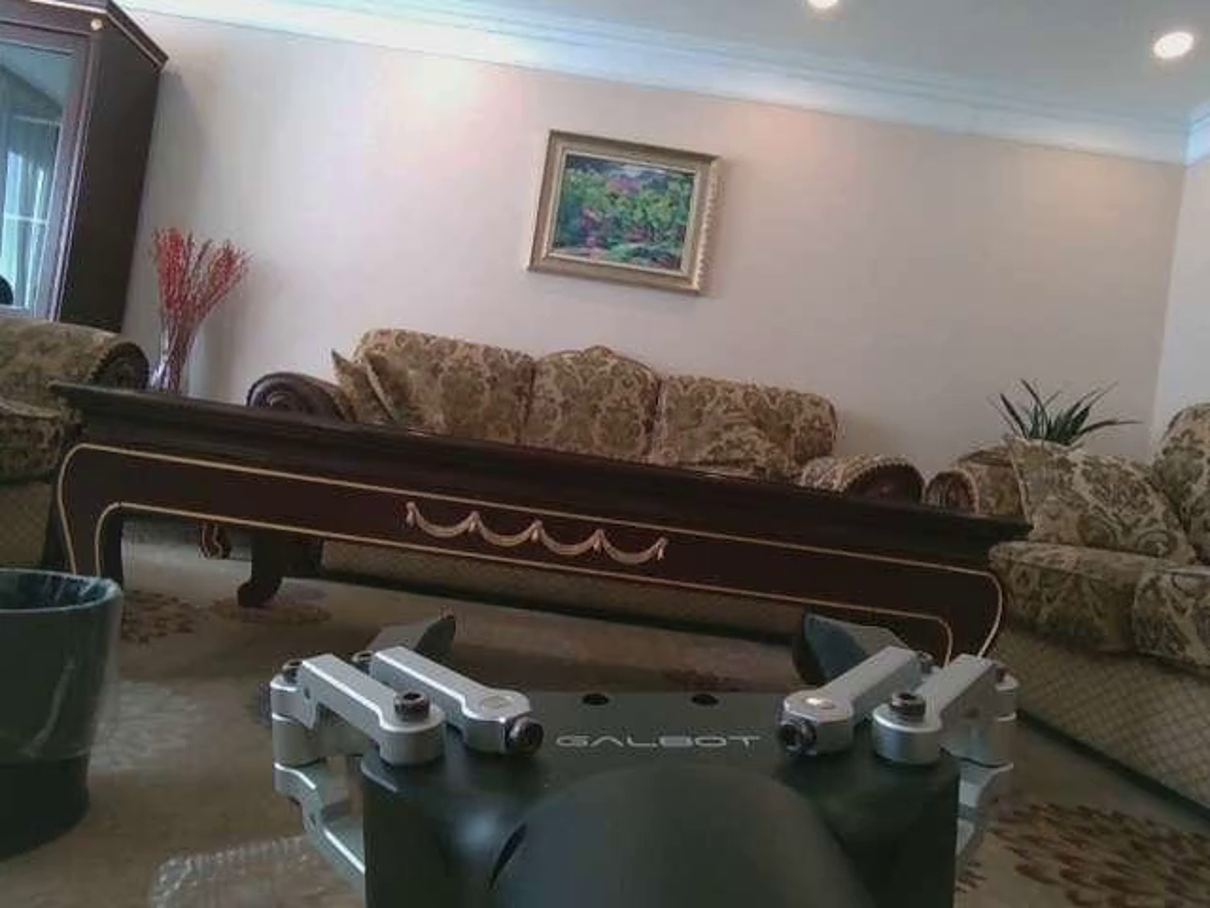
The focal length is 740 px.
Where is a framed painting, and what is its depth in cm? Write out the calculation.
Location: (624, 207)
Edges: (539, 199), (709, 224)
Size in the image = √((709 - 539)² + (224 - 199)²) = 172 px
Actual size ≈ 78.4 cm
Depth = focal length × actual size / size in the image = 740 × 78.4 / 172 = 337.3 cm
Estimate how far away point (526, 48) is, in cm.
338.5
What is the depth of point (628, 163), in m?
3.37
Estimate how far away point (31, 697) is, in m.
0.76
